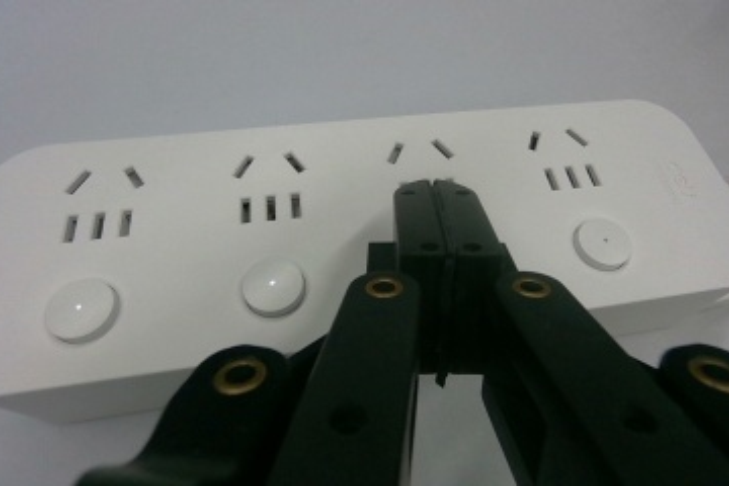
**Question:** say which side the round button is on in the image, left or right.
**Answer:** left

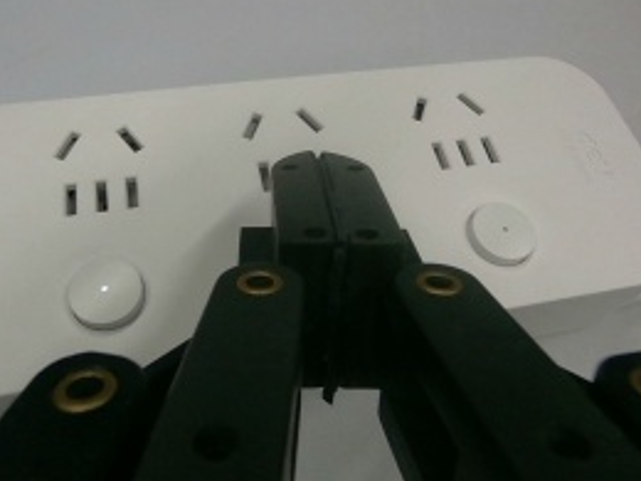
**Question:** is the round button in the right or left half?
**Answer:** left

